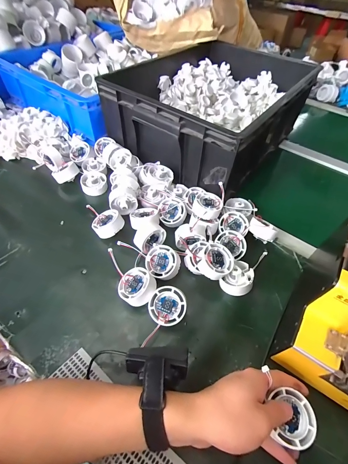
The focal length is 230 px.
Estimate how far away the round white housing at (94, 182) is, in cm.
51.8
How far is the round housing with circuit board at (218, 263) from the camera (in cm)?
37.2
